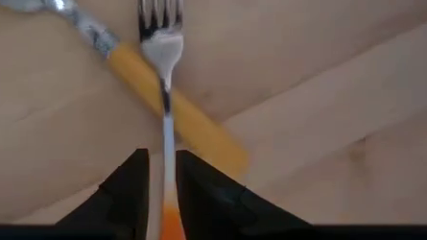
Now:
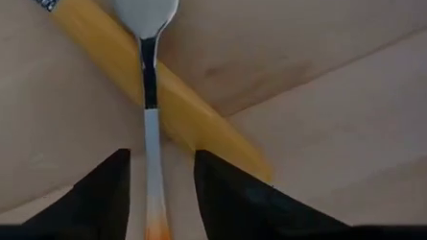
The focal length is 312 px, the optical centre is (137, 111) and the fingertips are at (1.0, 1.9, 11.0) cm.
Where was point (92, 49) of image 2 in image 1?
[133, 81]
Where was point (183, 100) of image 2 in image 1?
[189, 113]
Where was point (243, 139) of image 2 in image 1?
[230, 137]
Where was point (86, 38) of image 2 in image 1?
[130, 74]
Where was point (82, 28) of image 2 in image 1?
[127, 68]
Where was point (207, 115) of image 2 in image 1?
[205, 123]
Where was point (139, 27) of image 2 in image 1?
[158, 65]
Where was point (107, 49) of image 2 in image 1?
[143, 80]
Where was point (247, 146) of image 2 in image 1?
[233, 141]
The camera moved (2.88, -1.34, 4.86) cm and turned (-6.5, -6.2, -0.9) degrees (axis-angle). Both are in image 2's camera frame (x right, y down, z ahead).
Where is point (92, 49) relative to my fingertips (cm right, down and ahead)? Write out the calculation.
Same point in image 1: (133, 81)
Lens distortion: small
Without the rotation = (133, 81) rotated by (6.5, 6.2, 0.9) degrees = (168, 45)
Shift in x = 168 - 92 = 76 px
Pixels from centre = 168 - 137 = 31 px
Depth = (focal length * move right - pixels from centre * move ahead) / shift = (312 * 2.88 - 31 * 4.86) / 76 = (898.56 - 150.66) / 76 = 747.9 / 76 = 9.8 cm
Right of the camera = (x - centre x) * depth / focal length = (92 - 137) * 9.8 / 312 = -1.4 cm
Down from the camera = (y - centre y) * depth / focal length = (49 - 111) * 9.8 / 312 = -1.9 cm
Offset = (right, down, depth) - fingertips = (-1.4, -1.9, 9.8) - (1.0, 1.9, 11.0) = (-2.4, -3.8, -1.2) cm
Would the fingertips close on that exact spot? no
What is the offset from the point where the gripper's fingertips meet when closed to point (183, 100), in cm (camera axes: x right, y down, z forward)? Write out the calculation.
Same point in image 1: (189, 113)
Lens distortion: small
Without the rotation = (189, 113) rotated by (6.5, 6.2, 0.9) degrees = (225, 78)
Shift in x = 225 - 183 = 42 px
Pixels from centre = 225 - 137 = 88 px
Depth = (focal length * move right - pixels from centre * move ahead) / shift = (312 * 2.88 - 88 * 4.86) / 42 = (898.56 - 427.68) / 42 = 470.88 / 42 = 11.2 cm
Right of the camera = (x - centre x) * depth / focal length = (183 - 137) * 11.2 / 312 = 1.7 cm
Down from the camera = (y - centre y) * depth / focal length = (100 - 111) * 11.2 / 312 = -0.4 cm
Offset = (right, down, depth) - fingertips = (1.7, -0.4, 11.2) - (1.0, 1.9, 11.0) = (0.7, -2.3, 0.2) cm
Would the fingertips close on that exact spot? no
